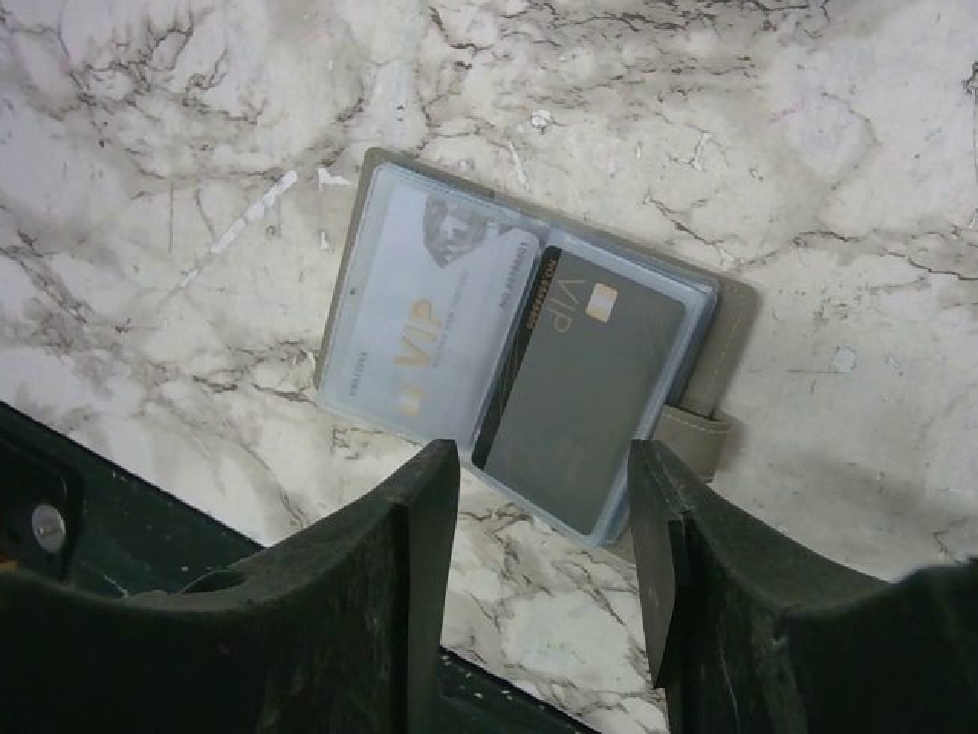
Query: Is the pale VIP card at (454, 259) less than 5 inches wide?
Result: yes
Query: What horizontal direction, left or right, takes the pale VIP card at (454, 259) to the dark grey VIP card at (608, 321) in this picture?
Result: right
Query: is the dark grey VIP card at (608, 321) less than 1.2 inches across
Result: no
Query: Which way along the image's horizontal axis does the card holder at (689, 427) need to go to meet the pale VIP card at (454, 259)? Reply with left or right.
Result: left
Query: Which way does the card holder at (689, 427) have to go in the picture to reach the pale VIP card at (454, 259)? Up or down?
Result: up
